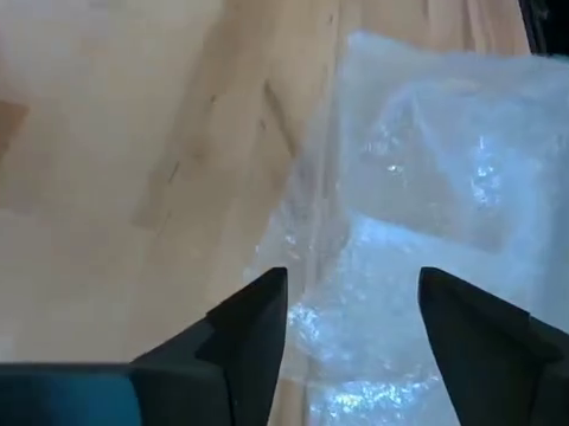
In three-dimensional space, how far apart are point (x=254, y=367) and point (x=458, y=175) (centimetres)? 26.1
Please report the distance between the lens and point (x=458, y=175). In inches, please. 11.2
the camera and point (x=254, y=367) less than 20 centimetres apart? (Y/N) Y
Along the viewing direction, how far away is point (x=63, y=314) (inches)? 8.2
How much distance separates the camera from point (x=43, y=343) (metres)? 0.200
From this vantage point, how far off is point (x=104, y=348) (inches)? 8.0
